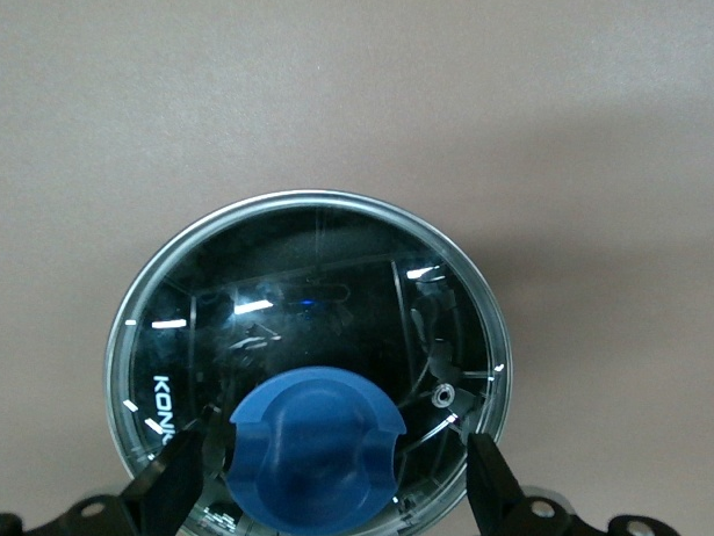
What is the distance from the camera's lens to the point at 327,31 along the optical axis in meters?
0.246

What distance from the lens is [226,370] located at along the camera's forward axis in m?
0.201

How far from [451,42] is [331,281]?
155 mm

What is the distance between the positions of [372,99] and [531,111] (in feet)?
0.312

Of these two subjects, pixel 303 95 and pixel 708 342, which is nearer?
pixel 303 95

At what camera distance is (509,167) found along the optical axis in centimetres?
26.9

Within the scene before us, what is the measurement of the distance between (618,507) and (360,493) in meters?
0.277

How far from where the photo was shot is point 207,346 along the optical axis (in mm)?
198

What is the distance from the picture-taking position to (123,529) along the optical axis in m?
0.095

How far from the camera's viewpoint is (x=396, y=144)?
0.261m

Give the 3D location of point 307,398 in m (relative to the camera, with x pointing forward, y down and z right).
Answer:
(0.149, 0.043, -0.016)

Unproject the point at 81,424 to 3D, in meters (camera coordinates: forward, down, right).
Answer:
(0.273, 0.095, -0.167)

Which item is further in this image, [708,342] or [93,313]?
[708,342]

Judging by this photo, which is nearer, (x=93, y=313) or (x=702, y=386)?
(x=93, y=313)

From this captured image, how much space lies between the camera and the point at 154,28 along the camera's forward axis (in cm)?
23.8

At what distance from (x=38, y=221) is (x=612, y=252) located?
13.50 inches

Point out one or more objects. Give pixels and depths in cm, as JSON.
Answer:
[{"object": "blue knob", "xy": [317, 450], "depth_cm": 15.0}]

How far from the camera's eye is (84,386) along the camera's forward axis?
10.61 inches
